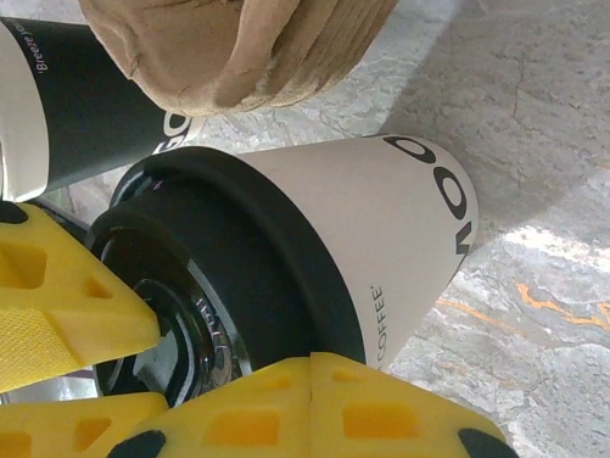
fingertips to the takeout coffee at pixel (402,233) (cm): 5
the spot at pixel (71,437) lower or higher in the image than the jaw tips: lower
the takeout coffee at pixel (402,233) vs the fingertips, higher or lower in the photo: higher
